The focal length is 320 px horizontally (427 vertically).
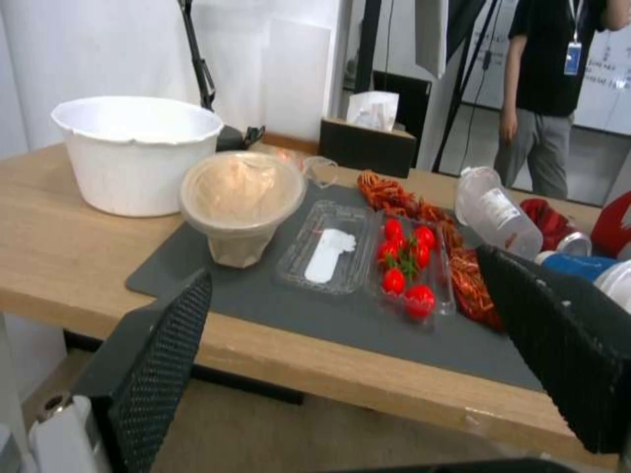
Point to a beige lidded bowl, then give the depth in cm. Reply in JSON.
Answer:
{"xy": [239, 200], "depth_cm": 46.8}

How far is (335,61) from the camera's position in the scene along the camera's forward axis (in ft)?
2.814

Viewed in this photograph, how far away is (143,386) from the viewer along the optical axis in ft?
0.260

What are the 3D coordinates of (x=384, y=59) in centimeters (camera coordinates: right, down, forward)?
(55.2, -109.3, 257.3)

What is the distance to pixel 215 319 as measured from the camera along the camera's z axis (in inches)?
12.93

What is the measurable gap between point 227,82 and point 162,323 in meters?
0.880

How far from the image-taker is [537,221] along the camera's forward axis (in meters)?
0.574

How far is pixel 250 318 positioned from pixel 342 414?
3.328 ft

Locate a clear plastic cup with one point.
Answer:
[491,212]

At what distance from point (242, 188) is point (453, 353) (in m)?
0.329

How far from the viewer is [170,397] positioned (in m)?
0.092

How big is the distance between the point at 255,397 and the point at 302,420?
19.3 centimetres

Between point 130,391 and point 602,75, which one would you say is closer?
point 130,391

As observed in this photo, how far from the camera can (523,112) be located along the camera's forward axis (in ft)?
6.012

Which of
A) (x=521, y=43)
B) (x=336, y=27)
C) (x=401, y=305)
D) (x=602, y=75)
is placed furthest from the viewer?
(x=602, y=75)

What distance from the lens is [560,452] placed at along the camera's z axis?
282 millimetres

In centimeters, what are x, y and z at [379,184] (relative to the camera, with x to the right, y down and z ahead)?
(12.9, -8.3, 64.6)

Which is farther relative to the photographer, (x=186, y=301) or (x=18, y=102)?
(x=18, y=102)

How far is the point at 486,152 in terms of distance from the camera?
2.635 metres
